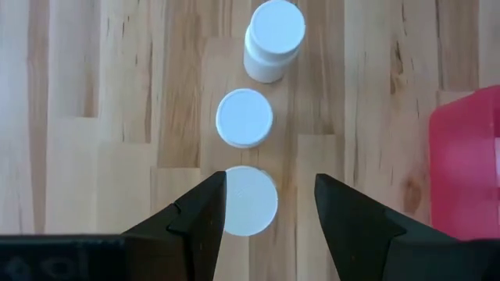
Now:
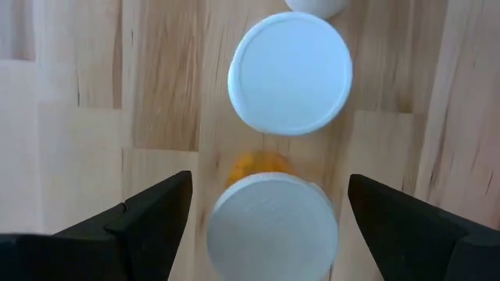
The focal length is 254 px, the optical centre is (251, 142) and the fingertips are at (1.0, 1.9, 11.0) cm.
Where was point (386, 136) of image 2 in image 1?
[320, 150]
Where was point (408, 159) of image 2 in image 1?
[337, 163]
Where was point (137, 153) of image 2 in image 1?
[160, 171]
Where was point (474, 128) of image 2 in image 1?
[375, 142]
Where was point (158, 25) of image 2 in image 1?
[173, 90]
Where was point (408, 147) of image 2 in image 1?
[335, 155]
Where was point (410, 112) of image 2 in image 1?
[333, 134]
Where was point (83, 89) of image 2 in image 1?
[126, 132]
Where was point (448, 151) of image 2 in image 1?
[362, 157]
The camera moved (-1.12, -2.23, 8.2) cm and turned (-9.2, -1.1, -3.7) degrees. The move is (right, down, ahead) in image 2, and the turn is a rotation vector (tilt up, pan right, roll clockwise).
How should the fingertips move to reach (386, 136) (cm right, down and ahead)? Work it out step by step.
In image 1: (320, 150)
Lens distortion: small
Corrected for the turn = (320, 150) rotated by (9.2, 1.1, 3.7) degrees = (326, 114)
Shift in x = 326 - 386 = -60 px
Pixels from centre = 326 - 251 = 75 px
Depth = (focal length * move right - pixels from centre * move ahead) / shift = (254 * (-1.12) - 75 * 8.2) / (-60) = (-284.48 - 615) / (-60) = -899.48 / (-60) = 15.0 cm
Right of the camera = (x - centre x) * depth / focal length = (386 - 251) * 15.0 / 254 = 8.0 cm
Down from the camera = (y - centre y) * depth / focal length = (136 - 142) * 15.0 / 254 = -0.4 cm
From the fingertips = (right, down, depth) - fingertips = (8.0, -0.4, 15.0) - (1.0, 1.9, 11.0) = (7.0, -2.3, 4.0) cm
Between the fingers? no
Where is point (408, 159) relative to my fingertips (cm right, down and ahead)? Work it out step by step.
In image 1: (337, 163)
Lens distortion: small
Corrected for the turn = (337, 163) rotated by (9.2, 1.1, 3.7) degrees = (342, 128)
Shift in x = 342 - 408 = -66 px
Pixels from centre = 342 - 251 = 91 px
Depth = (focal length * move right - pixels from centre * move ahead) / shift = (254 * (-1.12) - 91 * 8.2) / (-66) = (-284.48 - 746.2) / (-66) = -1030.68 / (-66) = 15.6 cm
Right of the camera ≈ 9.8 cm
Down from the camera ≈ 1.0 cm
From the fingertips = (right, down, depth) - fingertips = (9.8, 1.0, 15.6) - (1.0, 1.9, 11.0) = (8.8, -0.9, 4.6) cm
Between the fingers? no
